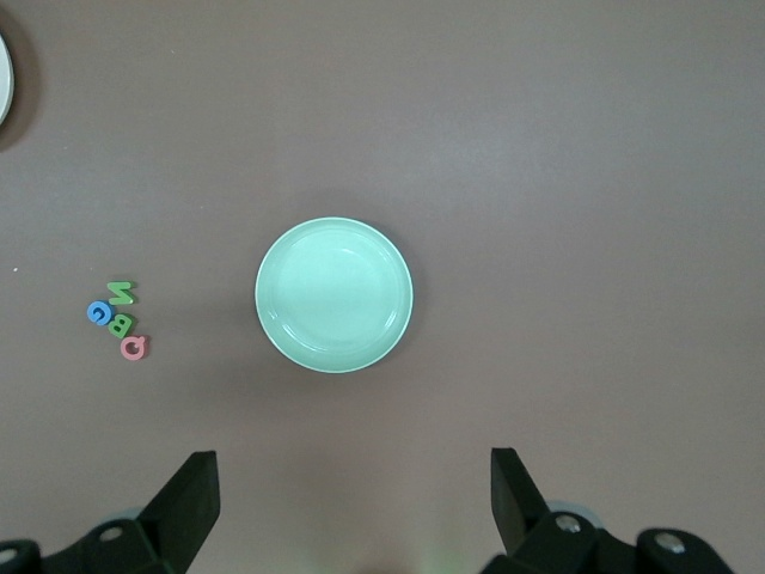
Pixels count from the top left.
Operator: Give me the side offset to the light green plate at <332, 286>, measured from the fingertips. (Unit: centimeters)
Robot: 5.3cm left
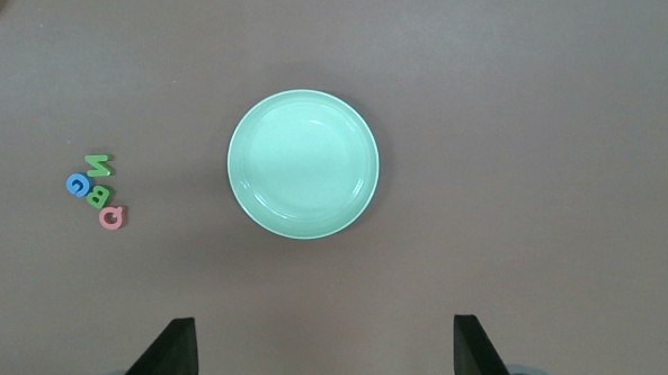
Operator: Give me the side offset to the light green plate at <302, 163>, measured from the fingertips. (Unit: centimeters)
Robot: 5.5cm left
